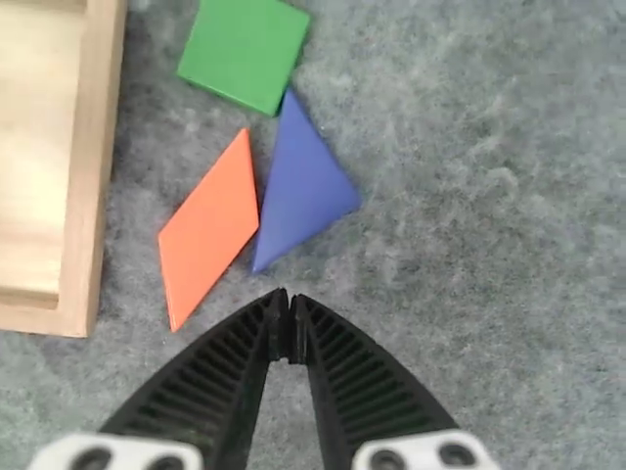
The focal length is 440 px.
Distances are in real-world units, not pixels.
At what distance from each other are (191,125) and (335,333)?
94 millimetres

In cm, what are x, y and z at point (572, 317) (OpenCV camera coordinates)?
(10.7, 3.5, 18.1)

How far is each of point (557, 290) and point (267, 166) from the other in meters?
0.12

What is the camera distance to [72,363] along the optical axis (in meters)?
0.17

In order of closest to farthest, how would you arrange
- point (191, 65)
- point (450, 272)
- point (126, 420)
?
1. point (126, 420)
2. point (191, 65)
3. point (450, 272)

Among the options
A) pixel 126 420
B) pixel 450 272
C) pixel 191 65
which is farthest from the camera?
pixel 450 272

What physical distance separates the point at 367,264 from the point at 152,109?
9.8 centimetres

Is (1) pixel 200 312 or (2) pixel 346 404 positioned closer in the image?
(2) pixel 346 404

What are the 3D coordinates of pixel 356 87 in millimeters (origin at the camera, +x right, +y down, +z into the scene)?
(18, -53, 164)

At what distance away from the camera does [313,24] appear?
16.0cm

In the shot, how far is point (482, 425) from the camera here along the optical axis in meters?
0.18

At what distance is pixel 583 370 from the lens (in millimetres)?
184

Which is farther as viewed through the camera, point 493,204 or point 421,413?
point 493,204

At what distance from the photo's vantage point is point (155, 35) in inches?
6.18

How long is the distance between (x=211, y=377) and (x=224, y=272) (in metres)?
0.07

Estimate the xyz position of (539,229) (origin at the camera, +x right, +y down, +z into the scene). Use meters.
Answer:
(0.091, -0.001, 0.176)

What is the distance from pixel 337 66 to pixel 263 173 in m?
0.05

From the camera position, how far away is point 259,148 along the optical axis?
16.4 centimetres

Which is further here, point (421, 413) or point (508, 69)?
point (508, 69)

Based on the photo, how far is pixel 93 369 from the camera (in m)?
0.17

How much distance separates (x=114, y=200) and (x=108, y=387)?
0.07 metres

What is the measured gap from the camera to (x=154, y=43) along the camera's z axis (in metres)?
0.16

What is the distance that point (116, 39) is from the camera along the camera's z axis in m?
0.15
